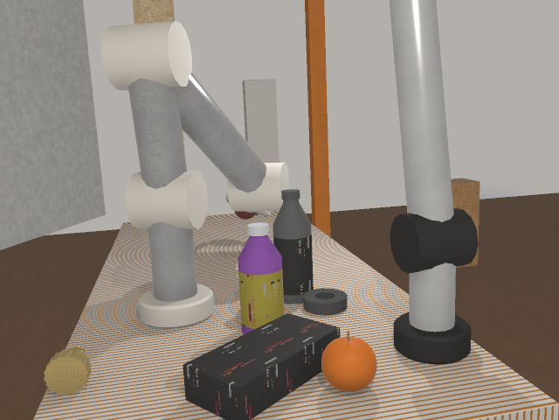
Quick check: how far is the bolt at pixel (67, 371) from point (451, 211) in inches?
19.1 inches
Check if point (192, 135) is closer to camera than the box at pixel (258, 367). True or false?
False
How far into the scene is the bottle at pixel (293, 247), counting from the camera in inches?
32.6 inches
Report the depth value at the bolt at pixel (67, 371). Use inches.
23.2 inches
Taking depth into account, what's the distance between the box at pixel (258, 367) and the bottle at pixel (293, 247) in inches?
12.0 inches
